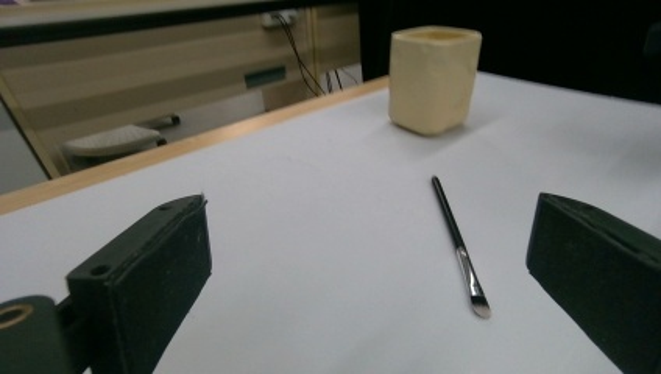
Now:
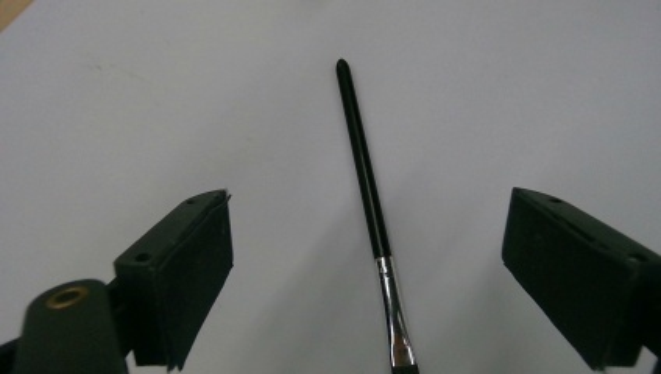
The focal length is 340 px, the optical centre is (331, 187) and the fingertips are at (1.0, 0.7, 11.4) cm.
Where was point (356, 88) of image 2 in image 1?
[444, 189]
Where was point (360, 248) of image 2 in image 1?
[442, 249]
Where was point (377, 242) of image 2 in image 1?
[457, 240]
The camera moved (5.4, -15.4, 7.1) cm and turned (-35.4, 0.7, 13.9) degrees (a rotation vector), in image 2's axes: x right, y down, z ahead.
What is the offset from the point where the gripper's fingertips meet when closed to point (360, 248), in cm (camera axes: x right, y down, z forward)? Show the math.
Same point in image 1: (442, 249)
Lens distortion: small
With the camera's turn undone = (442, 249) rotated by (35.4, -0.7, -13.9) degrees = (434, -3)
Parallax in y = -3 - 248 = -251 px
Pixels from centre = -3 - 187 = -190 px
Depth = (focal length * move down - pixels from centre * move ahead) / parallax = (340 * (-15.4) - (-190) * 7.1) / (-251) = (-5236 - (-1349)) / (-251) = -3887 / (-251) = 15.5 cm
Right of the camera = (x - centre x) * depth / focal length = (360 - 331) * 15.5 / 340 = 1.3 cm
Down from the camera = (y - centre y) * depth / focal length = (248 - 187) * 15.5 / 340 = 2.8 cm
Offset = (right, down, depth) - fingertips = (1.3, 2.8, 15.5) - (1.0, 0.7, 11.4) = (0.3, 2.1, 4.1) cm
Between the fingers? no
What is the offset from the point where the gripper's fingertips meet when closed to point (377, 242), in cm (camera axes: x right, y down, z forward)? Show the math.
Same point in image 1: (457, 240)
Lens distortion: small
With the camera's turn undone = (457, 240) rotated by (35.4, -0.7, -13.9) degrees = (451, -19)
Parallax in y = -19 - 242 = -261 px
Pixels from centre = -19 - 187 = -206 px
Depth = (focal length * move down - pixels from centre * move ahead) / parallax = (340 * (-15.4) - (-206) * 7.1) / (-261) = (-5236 - (-1462.6)) / (-261) = -3773.4 / (-261) = 14.5 cm
Right of the camera = (x - centre x) * depth / focal length = (377 - 331) * 14.5 / 340 = 2.0 cm
Down from the camera = (y - centre y) * depth / focal length = (242 - 187) * 14.5 / 340 = 2.3 cm
Offset = (right, down, depth) - fingertips = (2.0, 2.3, 14.5) - (1.0, 0.7, 11.4) = (1.0, 1.6, 3.1) cm
Between the fingers? no
